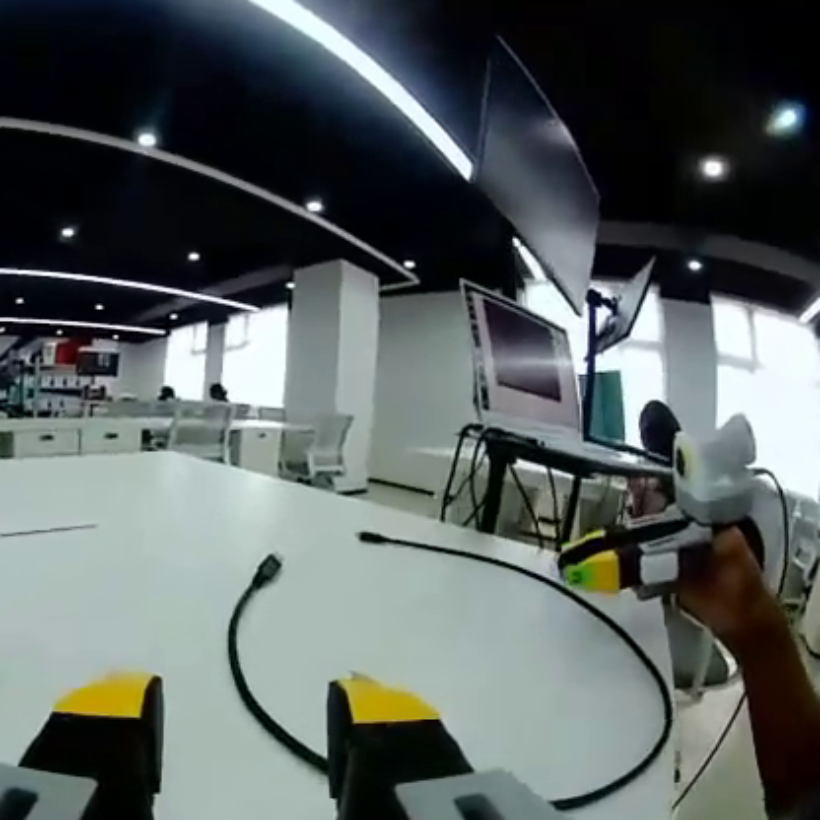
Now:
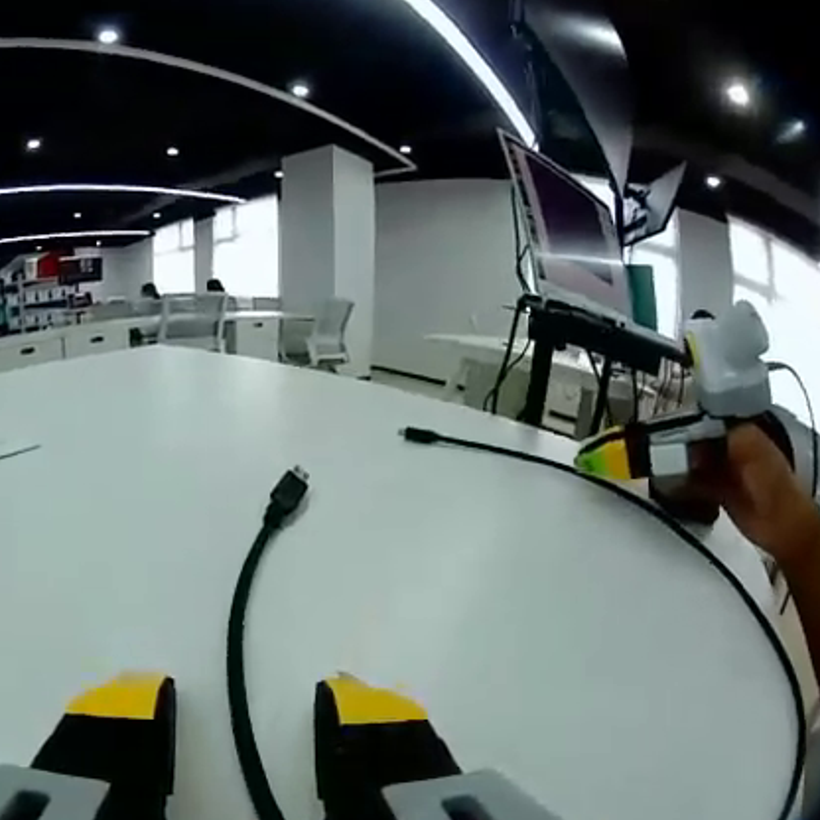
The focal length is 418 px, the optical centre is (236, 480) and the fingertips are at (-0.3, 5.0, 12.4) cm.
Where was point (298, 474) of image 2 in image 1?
[276, 556]
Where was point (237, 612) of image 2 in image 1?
[231, 642]
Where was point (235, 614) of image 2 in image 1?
[230, 643]
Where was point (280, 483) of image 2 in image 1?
[264, 561]
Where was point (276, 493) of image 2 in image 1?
[262, 567]
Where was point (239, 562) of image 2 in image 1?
[232, 609]
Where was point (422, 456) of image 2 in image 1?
[375, 553]
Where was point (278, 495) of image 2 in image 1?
[263, 568]
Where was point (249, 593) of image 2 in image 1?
[237, 630]
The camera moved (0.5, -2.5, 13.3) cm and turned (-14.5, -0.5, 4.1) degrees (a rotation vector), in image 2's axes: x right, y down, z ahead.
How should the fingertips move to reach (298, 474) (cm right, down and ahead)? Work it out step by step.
Match in image 1: (276, 556)
Lens distortion: too large to triangulate
Estimated depth ≈ 24.8 cm
Right of the camera = (x − centre x) × depth / focal length = (298 − 236) × 24.8 / 418 = 3.7 cm
Down from the camera = (y − centre y) × depth / focal length = (474 − 480) × 24.8 / 418 = -0.4 cm
Offset = (right, down, depth) − fingertips = (3.7, -0.4, 24.8) − (-0.3, 5.0, 12.4) = (4.0, -5.4, 12.4) cm
Would closing now pinch that exact spot? no
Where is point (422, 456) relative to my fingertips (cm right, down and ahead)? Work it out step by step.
Match in image 1: (375, 553)
Lens distortion: too large to triangulate
Estimated depth ≈ 30.6 cm
Right of the camera ≈ 14.7 cm
Down from the camera ≈ -1.9 cm
Offset = (right, down, depth) − fingertips = (14.7, -1.9, 30.6) − (-0.3, 5.0, 12.4) = (15.0, -6.9, 18.2) cm
Would closing now pinch that exact spot? no
